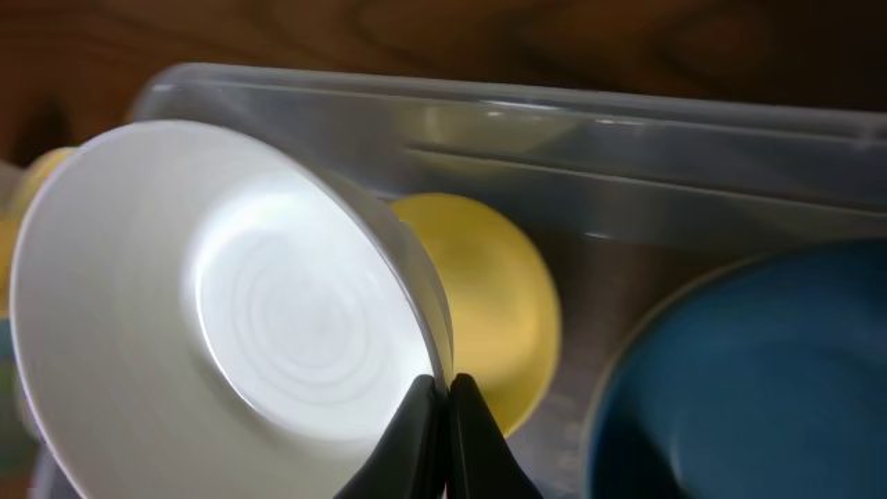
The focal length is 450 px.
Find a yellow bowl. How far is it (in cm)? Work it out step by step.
Pixel: (491, 268)
Edges: (453, 195), (535, 407)
Span in the image = √((535 - 453)² + (407 - 195)²) = 227 px
True span ≈ 9.6 cm
Distance from the camera = focal length × true span / span in the image = 450 × 9.6 / 227 = 19.0 cm
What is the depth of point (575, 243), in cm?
24.4
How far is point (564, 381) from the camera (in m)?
0.23
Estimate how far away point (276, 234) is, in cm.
13.4
